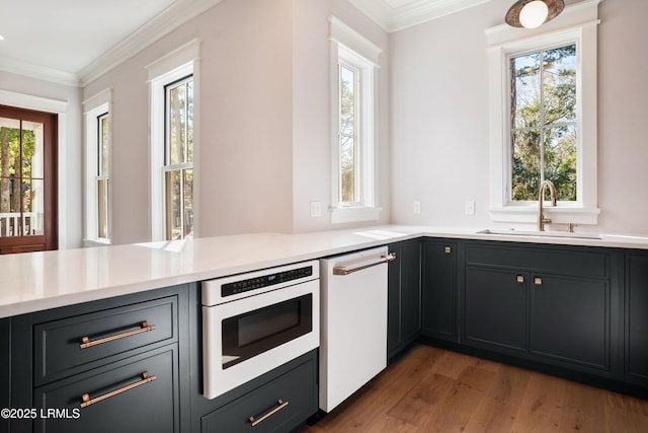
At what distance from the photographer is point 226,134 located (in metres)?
2.87

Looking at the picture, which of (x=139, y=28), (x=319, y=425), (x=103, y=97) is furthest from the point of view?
(x=103, y=97)

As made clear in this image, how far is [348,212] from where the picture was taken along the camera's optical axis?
2.86 meters

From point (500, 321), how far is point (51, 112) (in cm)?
586

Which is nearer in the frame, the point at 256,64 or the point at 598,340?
the point at 598,340

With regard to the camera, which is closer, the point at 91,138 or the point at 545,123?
the point at 545,123

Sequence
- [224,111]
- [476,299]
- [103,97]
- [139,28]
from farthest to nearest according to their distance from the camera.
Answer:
[103,97], [139,28], [224,111], [476,299]

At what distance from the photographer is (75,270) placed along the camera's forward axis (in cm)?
117

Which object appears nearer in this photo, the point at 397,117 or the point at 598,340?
the point at 598,340

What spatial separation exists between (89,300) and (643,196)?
307 cm

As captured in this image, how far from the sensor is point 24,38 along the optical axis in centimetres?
381

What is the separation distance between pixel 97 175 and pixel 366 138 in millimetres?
4037

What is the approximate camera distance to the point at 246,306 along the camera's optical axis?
1.31 metres

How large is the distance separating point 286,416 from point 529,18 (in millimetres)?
2439

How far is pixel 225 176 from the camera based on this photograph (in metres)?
2.87

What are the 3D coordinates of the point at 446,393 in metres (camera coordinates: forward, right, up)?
(1.99, 0.70, -1.01)

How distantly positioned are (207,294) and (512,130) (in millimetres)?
2723

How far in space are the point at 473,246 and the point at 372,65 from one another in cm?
185

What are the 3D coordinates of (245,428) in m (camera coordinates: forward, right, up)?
(1.35, -0.30, -0.82)

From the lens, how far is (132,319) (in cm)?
104

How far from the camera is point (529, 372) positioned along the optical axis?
2232 millimetres

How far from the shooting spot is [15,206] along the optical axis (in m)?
4.54

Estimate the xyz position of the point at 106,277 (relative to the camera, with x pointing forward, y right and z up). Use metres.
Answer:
(1.06, -0.66, -0.19)
